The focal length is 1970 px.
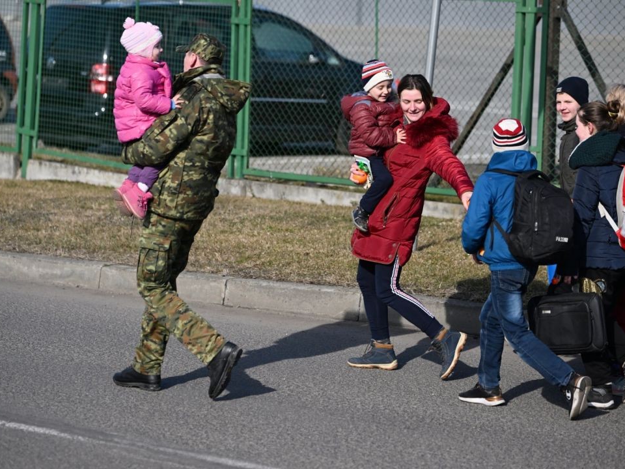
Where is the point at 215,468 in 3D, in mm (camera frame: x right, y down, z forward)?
(-417, 1002, 8420)

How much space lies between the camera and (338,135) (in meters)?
22.9

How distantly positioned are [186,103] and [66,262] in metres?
6.17

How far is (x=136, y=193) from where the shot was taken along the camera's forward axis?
982cm

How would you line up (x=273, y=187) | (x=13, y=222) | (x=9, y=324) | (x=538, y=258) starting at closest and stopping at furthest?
(x=538, y=258)
(x=9, y=324)
(x=13, y=222)
(x=273, y=187)

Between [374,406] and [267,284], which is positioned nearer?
[374,406]

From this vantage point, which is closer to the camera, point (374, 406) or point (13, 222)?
point (374, 406)

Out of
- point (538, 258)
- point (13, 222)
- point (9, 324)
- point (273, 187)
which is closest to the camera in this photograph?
point (538, 258)

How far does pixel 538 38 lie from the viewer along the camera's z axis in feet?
66.9

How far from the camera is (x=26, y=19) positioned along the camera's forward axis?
24.5 m

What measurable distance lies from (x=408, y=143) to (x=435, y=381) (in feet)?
4.62

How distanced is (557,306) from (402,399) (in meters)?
1.03

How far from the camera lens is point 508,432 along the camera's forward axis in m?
9.58

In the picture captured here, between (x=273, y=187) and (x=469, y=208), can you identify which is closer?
(x=469, y=208)

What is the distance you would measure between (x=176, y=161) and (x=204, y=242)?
7.31 meters

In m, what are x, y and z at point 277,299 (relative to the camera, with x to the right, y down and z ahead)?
(-0.26, 0.48, 14.48)

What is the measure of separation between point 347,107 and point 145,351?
6.68 feet

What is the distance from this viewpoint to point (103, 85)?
2411 cm

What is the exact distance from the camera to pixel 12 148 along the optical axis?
25291 millimetres

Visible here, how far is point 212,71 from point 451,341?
2208 millimetres

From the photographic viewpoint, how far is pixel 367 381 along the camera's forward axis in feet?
36.8

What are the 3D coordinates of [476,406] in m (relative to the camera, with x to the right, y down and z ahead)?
(0.87, 0.91, 10.40)

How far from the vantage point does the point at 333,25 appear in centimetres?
2350
